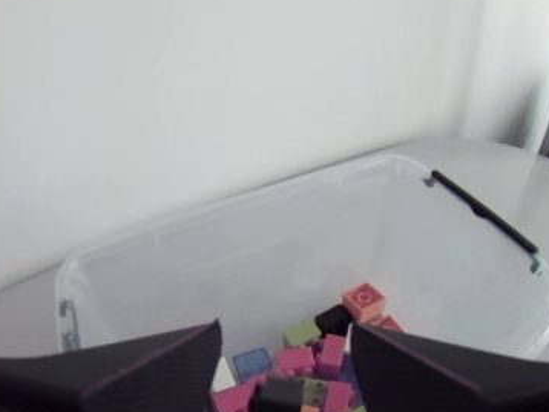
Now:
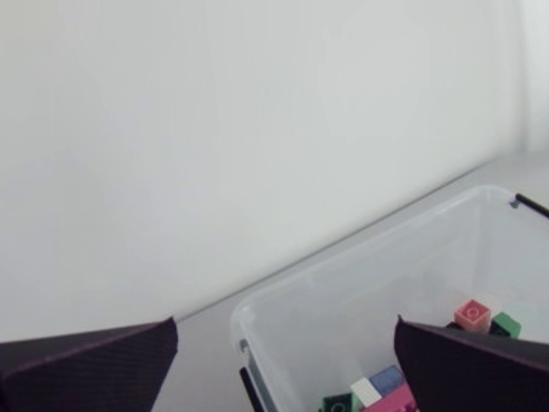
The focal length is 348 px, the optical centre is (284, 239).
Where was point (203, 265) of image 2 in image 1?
[81, 208]
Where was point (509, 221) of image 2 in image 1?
[421, 200]
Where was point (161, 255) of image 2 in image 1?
[38, 192]
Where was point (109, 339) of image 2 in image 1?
on the gripper
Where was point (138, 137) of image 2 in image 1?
[27, 59]
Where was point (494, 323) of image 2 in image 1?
[387, 314]
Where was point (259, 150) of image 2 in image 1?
[155, 86]
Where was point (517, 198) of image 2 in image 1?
[433, 175]
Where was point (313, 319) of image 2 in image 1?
[161, 283]
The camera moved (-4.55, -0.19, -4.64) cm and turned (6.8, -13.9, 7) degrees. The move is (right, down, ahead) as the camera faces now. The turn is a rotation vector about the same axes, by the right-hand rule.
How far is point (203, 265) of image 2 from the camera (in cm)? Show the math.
Match in image 1: (81, 208)
Lens distortion: too large to triangulate
Depth by eye ≈ 51.3 cm
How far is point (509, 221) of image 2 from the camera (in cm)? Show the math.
Match in image 1: (421, 200)
Lens distortion: too large to triangulate
Depth by eye ≈ 28.7 cm
